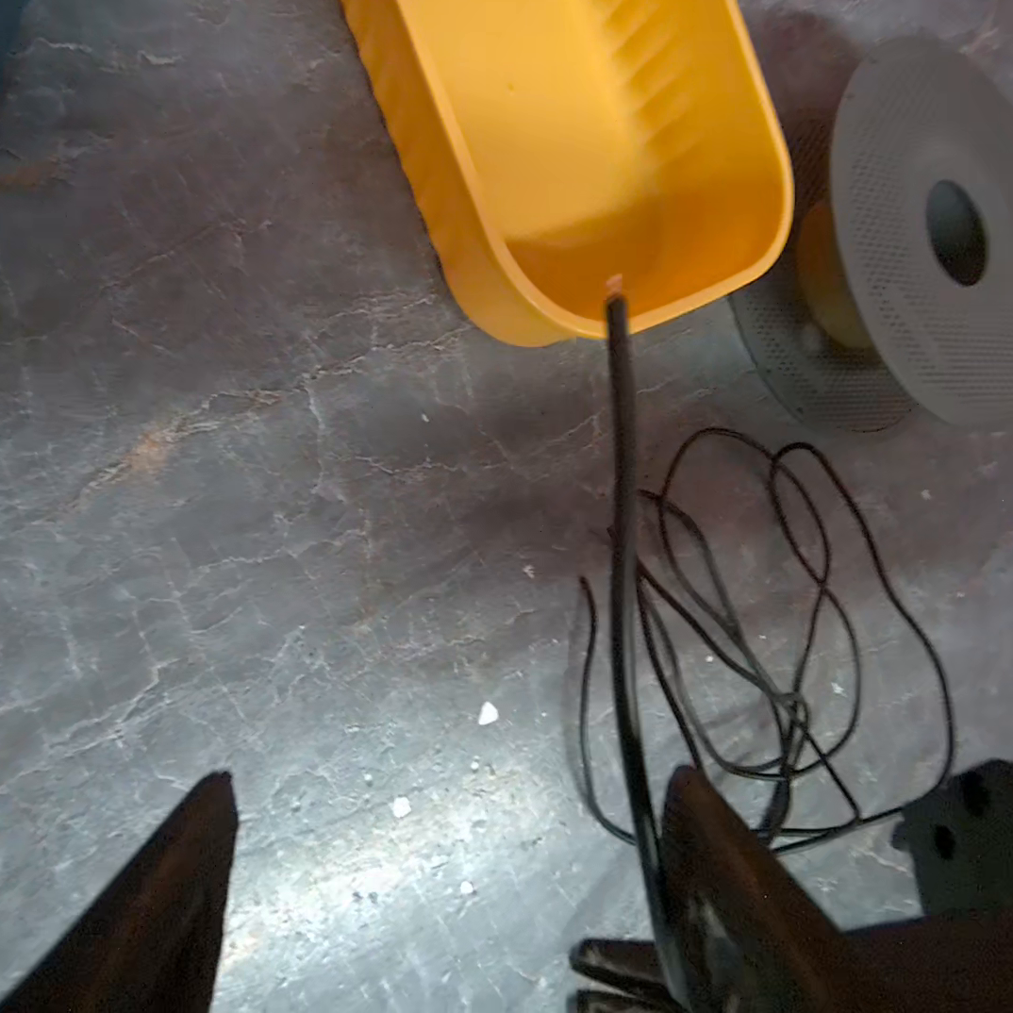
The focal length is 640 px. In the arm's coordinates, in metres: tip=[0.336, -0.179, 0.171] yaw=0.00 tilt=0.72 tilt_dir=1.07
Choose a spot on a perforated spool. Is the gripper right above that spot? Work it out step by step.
Perforated spool: pixel (923, 126)
Going straight down, the gripper lands at: (272, 650)
Offset right in the picture: about 0.312 m
Offset up in the picture: about 0.238 m
Picture right, in the arm's axes = (cos(yaw), sin(yaw)) = (cos(0.00), sin(0.00)) = (1.000, 0.000)
Picture up, in the arm's axes = (-sin(yaw), cos(yaw)) = (0.000, 1.000)
Move = offset right * picture right + offset up * picture up = 0.312 * (1.000, 0.000) + 0.238 * (0.000, 1.000) = (0.312, 0.238) m
Goal = tip + move = (0.336, -0.179) + (0.312, 0.238) = (0.648, 0.059) m
Length of the move = sqrt(0.312^2 + 0.238^2) = 0.392 m
Lined up (within 0.02 m)? 0.392 >= 0.02, so no
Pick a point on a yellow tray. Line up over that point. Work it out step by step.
Yellow tray: pixel (540, 8)
Going straight down, the gripper lands at: (272, 650)
Offset right in the picture: about 0.120 m
Offset up in the picture: about 0.286 m
Picture right, in the arm's axes = (cos(yaw), sin(yaw)) = (cos(0.00), sin(0.00)) = (1.000, 0.000)
Picture up, in the arm's axes = (-sin(yaw), cos(yaw)) = (0.000, 1.000)
Move = offset right * picture right + offset up * picture up = 0.120 * (1.000, 0.000) + 0.286 * (0.000, 1.000) = (0.120, 0.286) m
Goal = tip + move = (0.336, -0.179) + (0.120, 0.286) = (0.456, 0.107) m
Length of the move = sqrt(0.120^2 + 0.286^2) = 0.310 m
Lined up already (within 0.02 m)? 0.310 >= 0.02, so no
